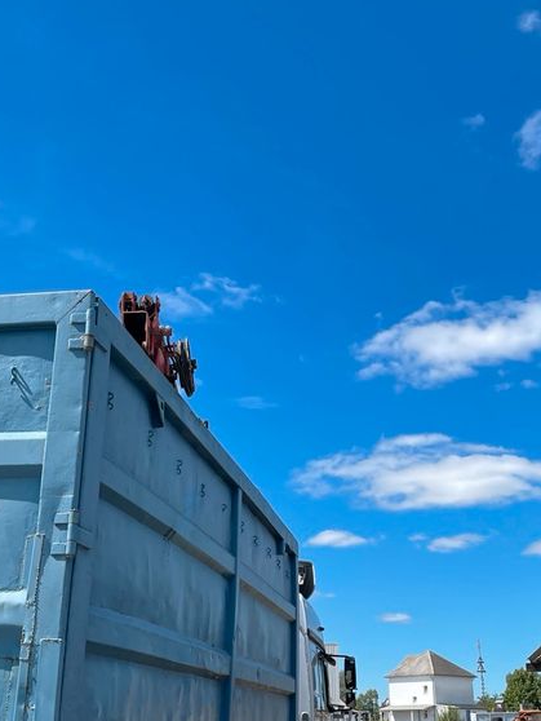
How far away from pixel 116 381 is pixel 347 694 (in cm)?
886

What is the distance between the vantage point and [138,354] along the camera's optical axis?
174 inches

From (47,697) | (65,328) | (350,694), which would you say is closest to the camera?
(47,697)

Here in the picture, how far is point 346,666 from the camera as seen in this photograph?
36.6ft

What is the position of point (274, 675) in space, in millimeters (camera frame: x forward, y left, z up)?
(7060, -32, -2684)

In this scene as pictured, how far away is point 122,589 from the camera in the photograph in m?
4.06

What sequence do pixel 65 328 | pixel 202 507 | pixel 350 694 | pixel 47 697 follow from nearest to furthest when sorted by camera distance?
pixel 47 697 → pixel 65 328 → pixel 202 507 → pixel 350 694

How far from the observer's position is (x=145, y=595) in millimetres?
4341

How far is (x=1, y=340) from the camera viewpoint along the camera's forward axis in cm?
401

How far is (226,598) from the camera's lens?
581 centimetres

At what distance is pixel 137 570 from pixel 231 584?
1745 mm

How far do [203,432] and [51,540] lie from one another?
1.96 metres

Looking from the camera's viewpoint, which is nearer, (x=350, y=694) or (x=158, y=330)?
(x=158, y=330)

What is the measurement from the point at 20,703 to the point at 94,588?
0.61 m

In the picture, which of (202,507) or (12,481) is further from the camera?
(202,507)

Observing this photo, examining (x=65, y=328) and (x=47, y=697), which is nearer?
(x=47, y=697)

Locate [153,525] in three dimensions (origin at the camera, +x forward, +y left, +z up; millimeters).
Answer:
(4515, 633, -888)

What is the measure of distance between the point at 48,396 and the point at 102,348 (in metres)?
0.33

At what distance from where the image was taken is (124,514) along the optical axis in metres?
4.18

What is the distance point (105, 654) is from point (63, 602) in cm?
54

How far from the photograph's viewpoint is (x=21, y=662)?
3341 millimetres

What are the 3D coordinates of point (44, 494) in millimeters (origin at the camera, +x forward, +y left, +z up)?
(3631, 976, -579)

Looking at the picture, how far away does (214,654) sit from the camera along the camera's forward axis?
17.6 ft
